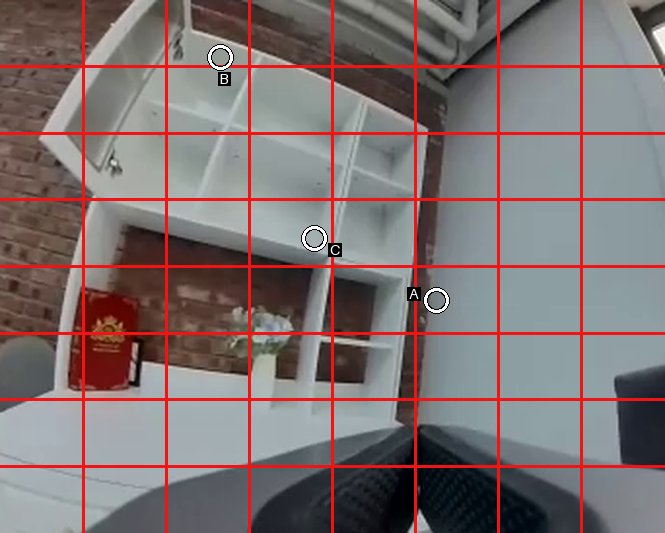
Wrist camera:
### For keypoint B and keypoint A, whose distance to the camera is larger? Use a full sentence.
Between keypoint B and keypoint A, the more distant from the lens is keypoint A.

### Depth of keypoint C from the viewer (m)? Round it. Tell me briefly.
From the lens, keypoint C is about 1.17 metres away.

